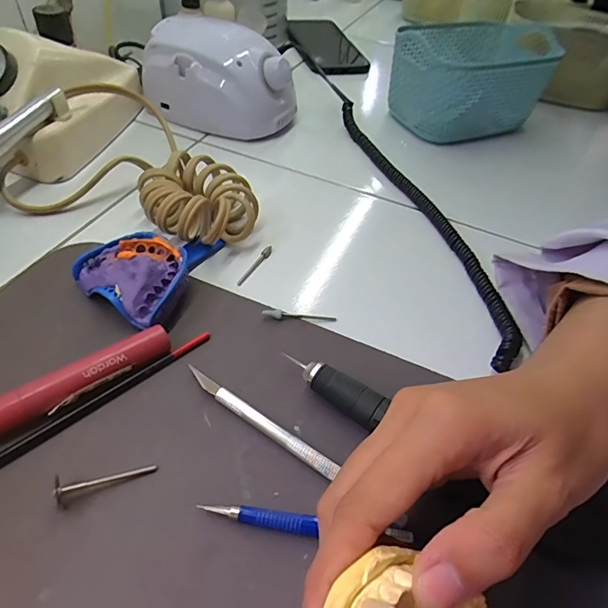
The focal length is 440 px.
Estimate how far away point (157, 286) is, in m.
0.285
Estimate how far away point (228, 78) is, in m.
0.414
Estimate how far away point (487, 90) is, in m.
0.456
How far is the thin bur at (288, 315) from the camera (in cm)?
29.0
